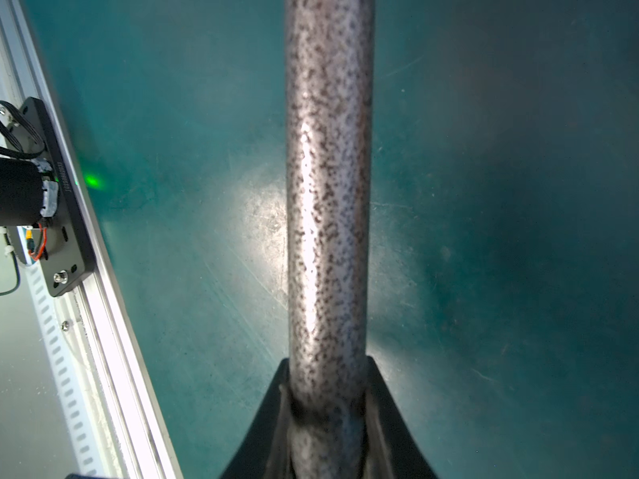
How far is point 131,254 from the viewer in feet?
0.81

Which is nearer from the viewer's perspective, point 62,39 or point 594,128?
point 594,128

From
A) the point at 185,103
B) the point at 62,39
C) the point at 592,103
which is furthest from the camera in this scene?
the point at 62,39

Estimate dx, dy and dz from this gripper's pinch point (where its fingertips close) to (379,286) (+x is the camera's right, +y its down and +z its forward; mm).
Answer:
(37, -22, 71)

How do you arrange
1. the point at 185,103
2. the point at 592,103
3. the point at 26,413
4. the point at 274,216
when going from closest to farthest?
the point at 592,103 < the point at 274,216 < the point at 185,103 < the point at 26,413

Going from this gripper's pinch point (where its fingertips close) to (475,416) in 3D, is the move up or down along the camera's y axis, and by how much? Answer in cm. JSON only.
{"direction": "down", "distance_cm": 4.3}

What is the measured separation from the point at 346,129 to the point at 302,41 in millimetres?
23

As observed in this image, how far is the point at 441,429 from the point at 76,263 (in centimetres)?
33.8

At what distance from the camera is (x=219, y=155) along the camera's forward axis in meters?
0.21

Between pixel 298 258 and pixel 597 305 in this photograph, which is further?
pixel 597 305

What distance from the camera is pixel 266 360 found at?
197 mm

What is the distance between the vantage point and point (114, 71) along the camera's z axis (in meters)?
0.25

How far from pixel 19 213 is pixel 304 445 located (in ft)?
1.13

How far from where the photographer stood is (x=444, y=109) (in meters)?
0.15

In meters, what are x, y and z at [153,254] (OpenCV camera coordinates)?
(-0.146, 0.012, 0.236)

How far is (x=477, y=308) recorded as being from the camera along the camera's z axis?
0.487 ft

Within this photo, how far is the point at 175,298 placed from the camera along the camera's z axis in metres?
0.23

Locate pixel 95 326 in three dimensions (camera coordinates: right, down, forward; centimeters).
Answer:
(-22.4, 8.1, 27.0)

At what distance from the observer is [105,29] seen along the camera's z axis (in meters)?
0.25

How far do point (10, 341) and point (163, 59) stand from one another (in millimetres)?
371

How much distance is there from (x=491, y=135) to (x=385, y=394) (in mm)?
134

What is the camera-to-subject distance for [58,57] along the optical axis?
0.28 meters

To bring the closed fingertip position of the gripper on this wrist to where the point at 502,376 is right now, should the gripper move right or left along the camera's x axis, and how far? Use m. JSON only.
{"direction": "right", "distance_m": 0.097}

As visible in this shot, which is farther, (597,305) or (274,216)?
(274,216)

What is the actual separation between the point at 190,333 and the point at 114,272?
104 mm

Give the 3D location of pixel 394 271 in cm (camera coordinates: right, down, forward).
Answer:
(4.5, 1.8, 16.4)

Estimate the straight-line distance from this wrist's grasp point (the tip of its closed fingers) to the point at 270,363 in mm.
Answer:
111
